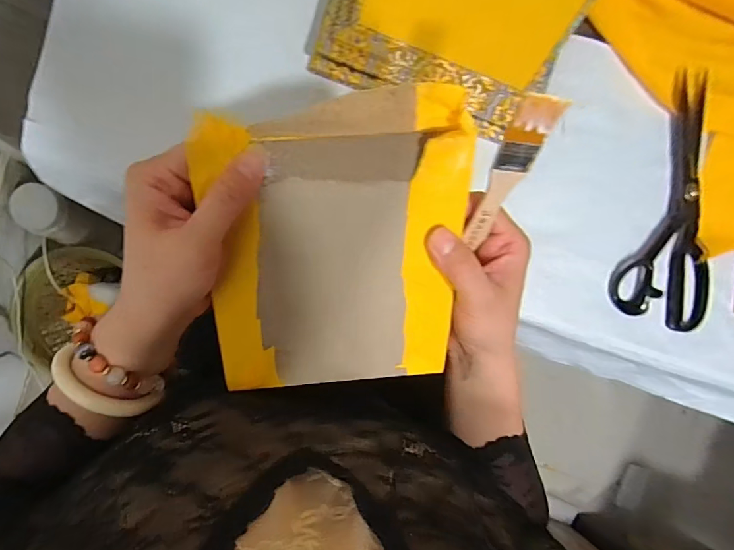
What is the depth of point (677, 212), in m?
0.43
